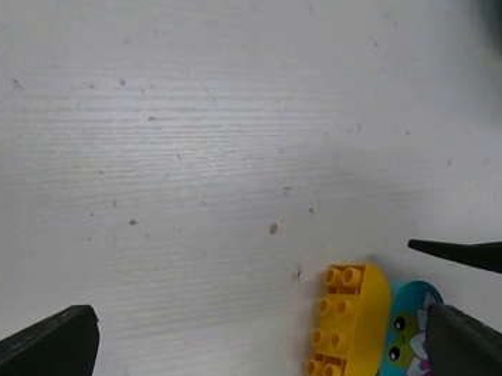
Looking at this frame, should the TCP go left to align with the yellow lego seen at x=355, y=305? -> No.
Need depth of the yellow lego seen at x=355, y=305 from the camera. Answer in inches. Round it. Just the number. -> 11
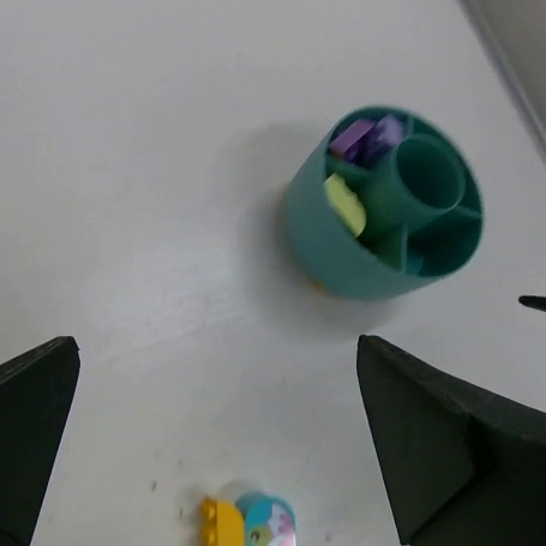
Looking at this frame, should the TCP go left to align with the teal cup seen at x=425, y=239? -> No.
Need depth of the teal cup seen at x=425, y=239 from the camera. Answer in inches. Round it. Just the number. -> 17
